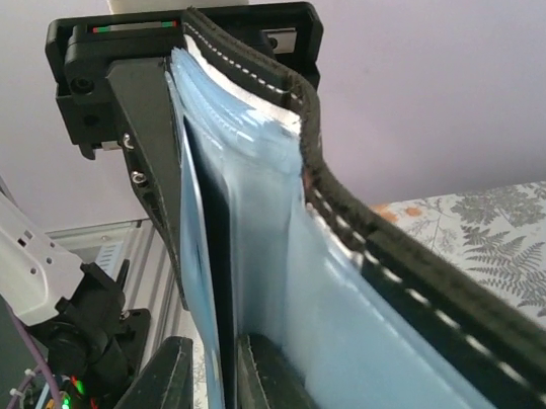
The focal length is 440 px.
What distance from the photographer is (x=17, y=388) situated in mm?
481

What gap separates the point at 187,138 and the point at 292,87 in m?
0.026

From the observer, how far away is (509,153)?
0.680 meters

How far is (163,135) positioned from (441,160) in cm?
62.0

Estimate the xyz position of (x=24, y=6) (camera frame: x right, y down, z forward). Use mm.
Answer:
(-324, -260, 528)

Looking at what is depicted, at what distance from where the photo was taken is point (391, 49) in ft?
1.917

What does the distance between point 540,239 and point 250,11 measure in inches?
21.28

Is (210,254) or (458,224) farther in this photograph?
(458,224)

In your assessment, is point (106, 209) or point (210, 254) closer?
point (210, 254)

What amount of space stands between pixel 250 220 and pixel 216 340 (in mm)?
29

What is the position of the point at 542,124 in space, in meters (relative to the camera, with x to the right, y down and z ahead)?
(0.370, -0.112, 0.656)

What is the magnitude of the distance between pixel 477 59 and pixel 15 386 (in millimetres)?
711

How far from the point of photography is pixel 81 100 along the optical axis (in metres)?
0.149

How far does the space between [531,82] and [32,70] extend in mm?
680

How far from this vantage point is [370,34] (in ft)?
1.878

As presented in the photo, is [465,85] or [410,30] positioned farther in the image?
[465,85]

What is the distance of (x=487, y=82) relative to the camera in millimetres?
617

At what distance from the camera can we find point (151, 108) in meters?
0.132

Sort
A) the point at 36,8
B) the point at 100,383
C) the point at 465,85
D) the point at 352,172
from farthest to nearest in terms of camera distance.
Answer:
the point at 352,172
the point at 465,85
the point at 36,8
the point at 100,383

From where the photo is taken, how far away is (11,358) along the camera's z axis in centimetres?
51.9

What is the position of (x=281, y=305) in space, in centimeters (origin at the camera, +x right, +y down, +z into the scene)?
(0.1, 1.8, 7.9)

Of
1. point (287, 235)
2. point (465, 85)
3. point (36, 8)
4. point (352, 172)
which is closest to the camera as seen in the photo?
point (287, 235)

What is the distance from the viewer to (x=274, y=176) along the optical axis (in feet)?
0.253
